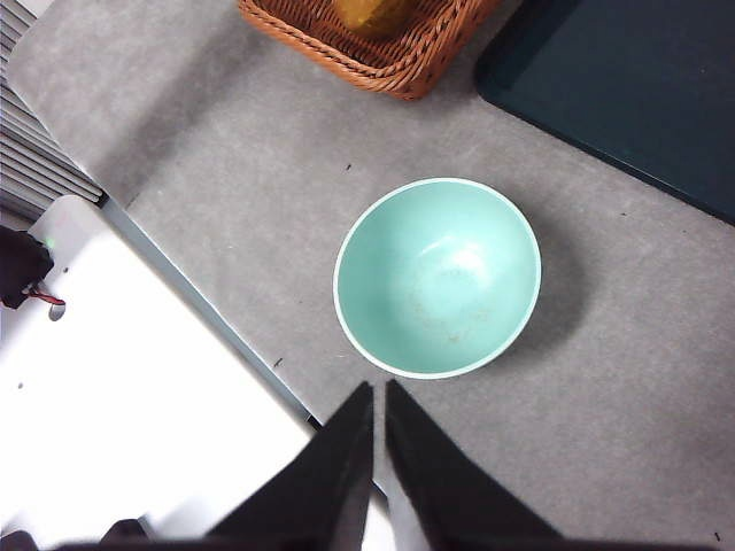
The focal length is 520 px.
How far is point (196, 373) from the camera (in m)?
0.389
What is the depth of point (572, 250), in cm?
32.5
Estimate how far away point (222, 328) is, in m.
0.400
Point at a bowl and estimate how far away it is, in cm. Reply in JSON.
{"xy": [439, 277], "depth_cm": 34.3}
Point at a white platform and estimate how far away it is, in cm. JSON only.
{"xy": [126, 380], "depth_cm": 40.7}
